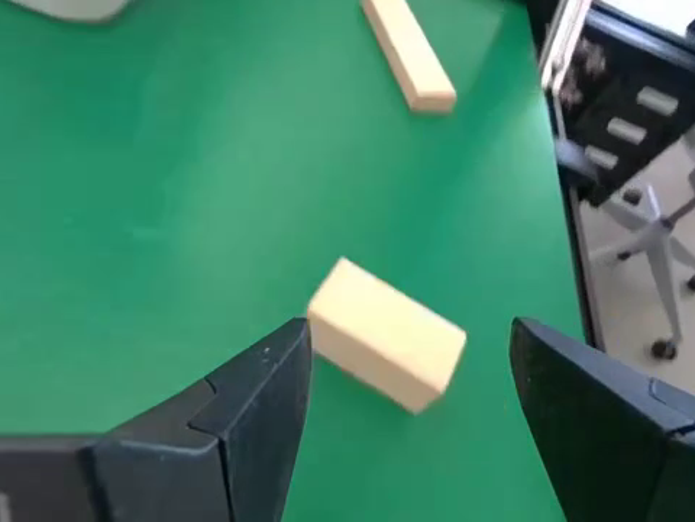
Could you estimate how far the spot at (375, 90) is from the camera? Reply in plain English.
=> In this image, the depth of the spot at (375, 90) is roughly 31.2 cm.
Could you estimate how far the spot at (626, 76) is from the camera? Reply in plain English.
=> In this image, the depth of the spot at (626, 76) is roughly 47.2 cm.
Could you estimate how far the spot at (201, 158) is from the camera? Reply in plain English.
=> In this image, the depth of the spot at (201, 158) is roughly 24.3 cm.
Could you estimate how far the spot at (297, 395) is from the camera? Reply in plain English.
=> In this image, the depth of the spot at (297, 395) is roughly 9.1 cm.
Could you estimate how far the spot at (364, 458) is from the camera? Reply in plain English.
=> In this image, the depth of the spot at (364, 458) is roughly 18.6 cm.
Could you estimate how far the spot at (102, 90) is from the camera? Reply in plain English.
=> In this image, the depth of the spot at (102, 90) is roughly 24.9 cm.
